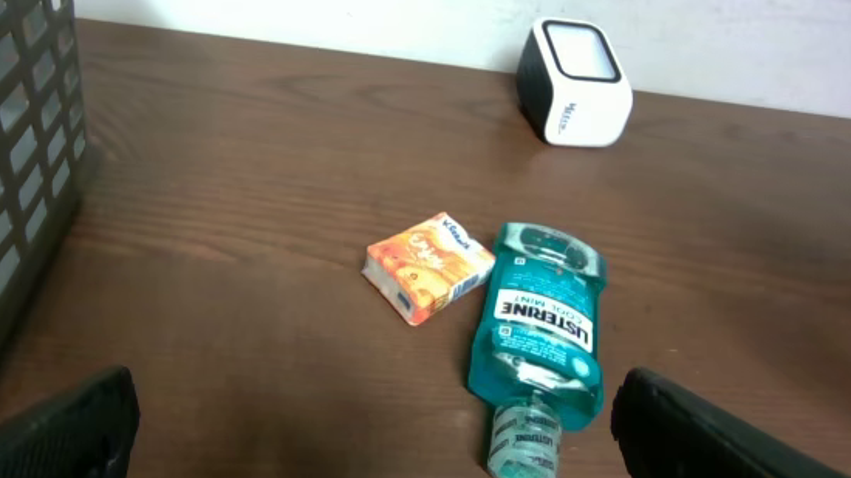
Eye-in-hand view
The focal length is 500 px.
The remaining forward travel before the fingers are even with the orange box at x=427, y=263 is 20.0 cm.
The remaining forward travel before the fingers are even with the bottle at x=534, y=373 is 12.5 cm.
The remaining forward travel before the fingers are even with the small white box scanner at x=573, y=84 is 40.7 cm.
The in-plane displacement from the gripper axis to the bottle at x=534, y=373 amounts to 8.3 cm right and 11.2 cm down.
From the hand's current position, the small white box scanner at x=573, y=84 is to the right.
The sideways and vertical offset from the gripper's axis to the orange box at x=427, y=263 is 3.5 cm right and 9.2 cm down.
